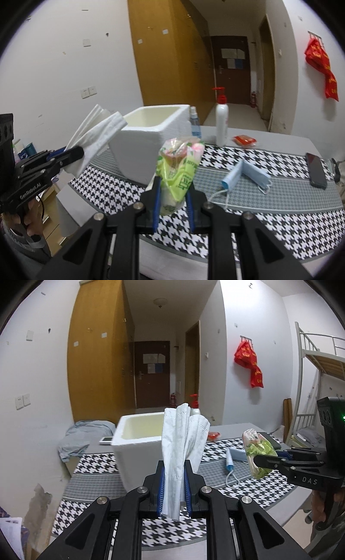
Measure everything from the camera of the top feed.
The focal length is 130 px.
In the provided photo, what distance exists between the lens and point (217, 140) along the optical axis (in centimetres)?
43.0

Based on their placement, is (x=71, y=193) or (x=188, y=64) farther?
(x=188, y=64)

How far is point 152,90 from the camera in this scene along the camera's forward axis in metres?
1.57

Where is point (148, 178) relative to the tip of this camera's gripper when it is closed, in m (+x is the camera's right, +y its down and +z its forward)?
(-0.061, 0.042, 0.185)

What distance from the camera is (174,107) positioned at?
36.2cm

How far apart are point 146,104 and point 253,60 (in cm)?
314.6

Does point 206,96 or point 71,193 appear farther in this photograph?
point 206,96

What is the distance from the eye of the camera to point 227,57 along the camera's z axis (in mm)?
2774

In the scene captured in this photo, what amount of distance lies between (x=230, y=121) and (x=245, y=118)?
0.43 metres

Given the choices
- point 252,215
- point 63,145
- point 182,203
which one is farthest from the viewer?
point 63,145

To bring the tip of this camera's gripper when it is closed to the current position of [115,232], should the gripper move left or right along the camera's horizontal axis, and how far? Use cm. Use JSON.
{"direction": "left", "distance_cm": 3.7}

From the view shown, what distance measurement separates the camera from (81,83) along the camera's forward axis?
2.880 feet

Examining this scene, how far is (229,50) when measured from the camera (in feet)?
8.63

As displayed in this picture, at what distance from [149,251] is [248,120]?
9.230 feet

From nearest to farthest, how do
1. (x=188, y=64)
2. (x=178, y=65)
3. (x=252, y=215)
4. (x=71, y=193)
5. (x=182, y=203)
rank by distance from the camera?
(x=252, y=215), (x=182, y=203), (x=71, y=193), (x=178, y=65), (x=188, y=64)

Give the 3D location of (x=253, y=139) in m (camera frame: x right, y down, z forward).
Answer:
(0.281, -0.026, 0.401)

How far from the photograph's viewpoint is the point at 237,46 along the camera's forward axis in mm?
2470

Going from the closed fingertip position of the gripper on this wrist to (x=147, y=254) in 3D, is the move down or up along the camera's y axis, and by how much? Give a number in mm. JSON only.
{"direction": "down", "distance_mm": 161}

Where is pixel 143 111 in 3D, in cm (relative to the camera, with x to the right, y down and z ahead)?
(-9.2, -11.2, 40.6)

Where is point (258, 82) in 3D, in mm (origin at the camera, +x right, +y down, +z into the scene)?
(2133, -1609, 2482)

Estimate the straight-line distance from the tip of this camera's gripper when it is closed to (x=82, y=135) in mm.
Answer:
142

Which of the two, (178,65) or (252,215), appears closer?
(252,215)

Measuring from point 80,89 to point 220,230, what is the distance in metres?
1.31

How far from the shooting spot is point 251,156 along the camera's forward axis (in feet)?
1.21

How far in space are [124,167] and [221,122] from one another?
12.41 inches

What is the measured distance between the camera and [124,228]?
0.06m

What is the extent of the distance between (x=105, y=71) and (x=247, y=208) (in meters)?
1.51
